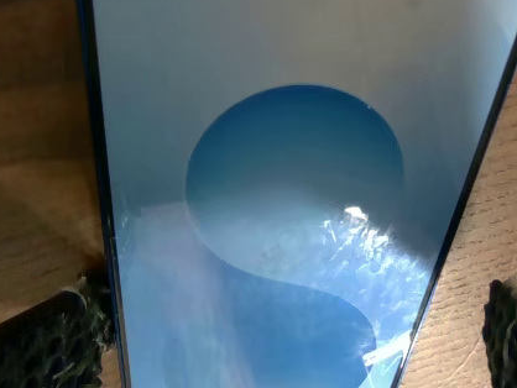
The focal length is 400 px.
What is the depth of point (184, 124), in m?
0.07
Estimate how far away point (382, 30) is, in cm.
7.0
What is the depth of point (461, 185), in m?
0.09
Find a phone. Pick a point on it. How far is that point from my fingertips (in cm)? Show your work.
Where the fingertips would meet: at (298, 308), depth ≈ 9.5 cm
Phone: at (301, 64), depth ≈ 7.0 cm
Forward = object depth − fingertip depth = 7.0 − 9.5 = -2.5 cm
Right of the fingertips ≈ 0.1 cm
Down from the fingertips ≈ -5.1 cm
Total distance = √(forward² + right² + down²) = √((-2.5)² + 0.1² + (-5.1)²) = 5.7 cm
